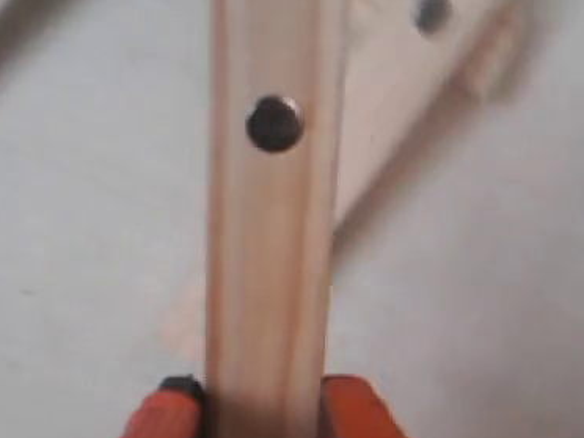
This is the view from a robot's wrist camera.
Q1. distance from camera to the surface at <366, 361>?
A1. about 17.5 centimetres

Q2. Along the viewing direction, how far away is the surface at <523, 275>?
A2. about 17.0 centimetres

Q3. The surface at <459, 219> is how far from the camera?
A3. about 16.8 centimetres

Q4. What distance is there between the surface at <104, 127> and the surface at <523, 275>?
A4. about 9.6 centimetres

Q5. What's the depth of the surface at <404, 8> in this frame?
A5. about 15.3 centimetres

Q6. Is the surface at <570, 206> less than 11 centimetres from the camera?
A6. no

